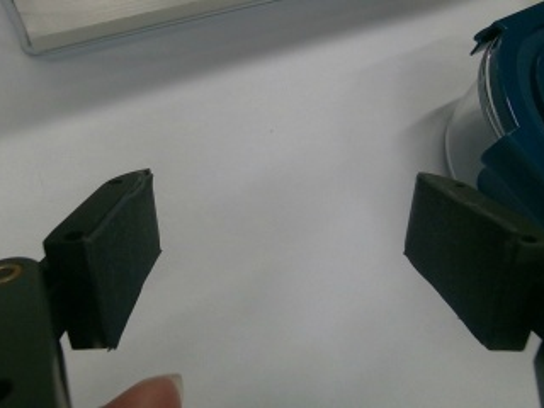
[request] Estimate depth: the point at x=118, y=204. Answer in millimetres. A rough figure will do.
[reply] About 84 mm.
[request] Find the distance between the point at x=165, y=53 and the camera. Answer in millimetres. A rough figure will do.
[reply] About 224 mm.
[request] Which of these two is further from the camera: the point at x=429, y=232, the point at x=135, y=330?
[reply] The point at x=135, y=330.
[request] Say whether the point at x=323, y=308 is located less than 100 mm from the camera that shot this. True or false?
[reply] False.
[request] Camera-wise, the point at x=131, y=162 or the point at x=405, y=90, which is closer?
[reply] The point at x=131, y=162.
[request] In the actual world, the point at x=405, y=90 is how far from the point at x=135, y=330, in millimetres? A rough figure will do.
[reply] About 224 mm.
